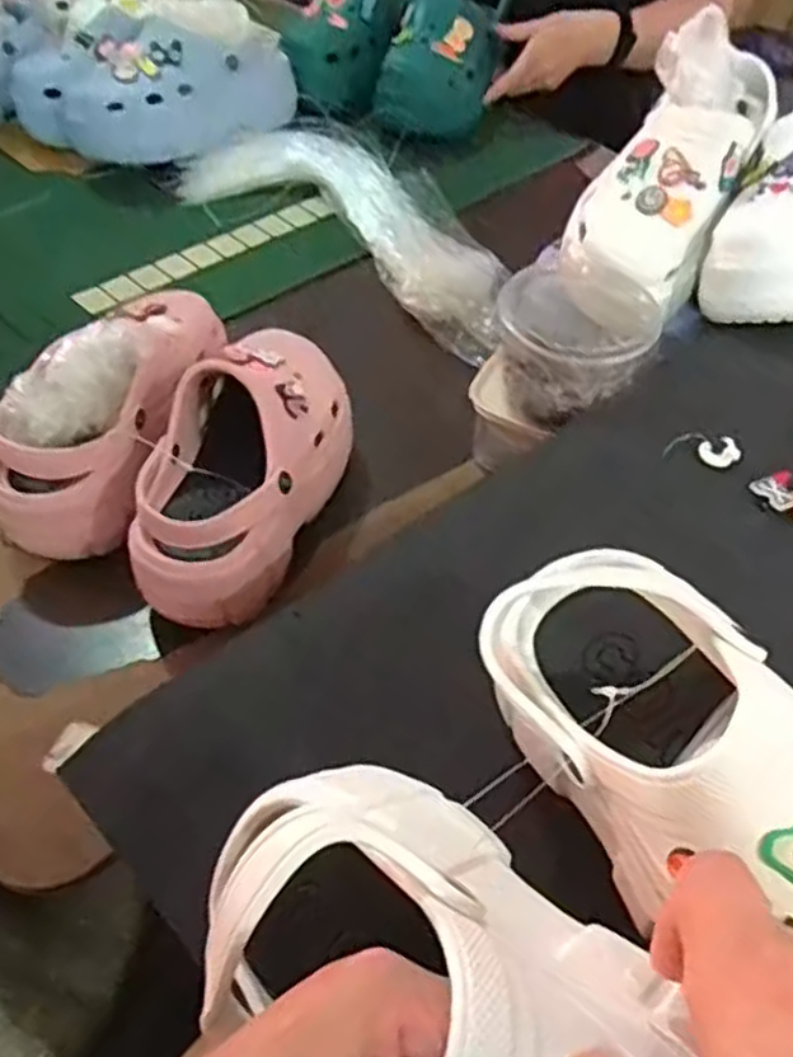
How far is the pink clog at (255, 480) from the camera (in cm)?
63.9
